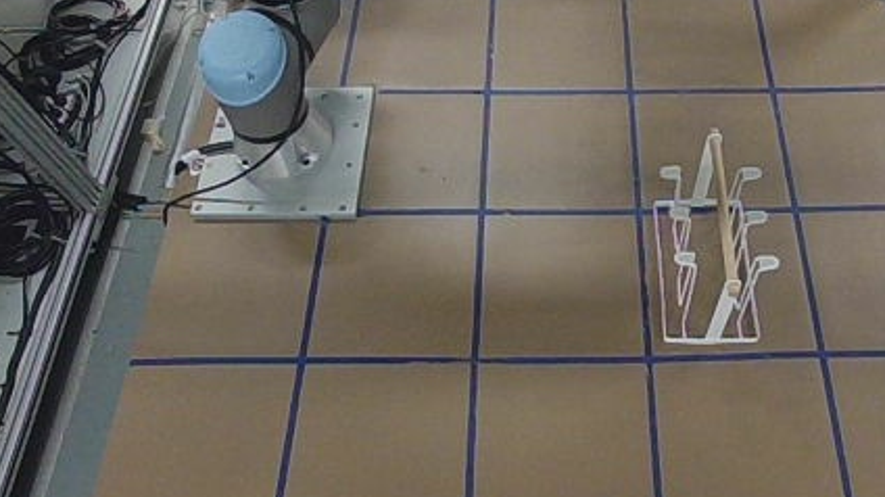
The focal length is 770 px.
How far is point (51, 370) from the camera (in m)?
1.797
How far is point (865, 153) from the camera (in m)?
1.223
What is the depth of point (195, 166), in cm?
122.0
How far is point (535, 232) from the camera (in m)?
1.161
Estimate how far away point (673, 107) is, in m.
1.272
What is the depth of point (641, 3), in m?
1.396
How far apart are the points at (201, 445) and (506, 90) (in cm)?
71.1
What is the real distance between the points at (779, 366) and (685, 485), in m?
0.213
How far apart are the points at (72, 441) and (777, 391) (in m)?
1.670
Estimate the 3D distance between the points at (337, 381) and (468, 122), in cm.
47.1
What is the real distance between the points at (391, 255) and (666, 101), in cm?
52.1
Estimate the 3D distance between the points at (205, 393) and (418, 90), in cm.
58.3
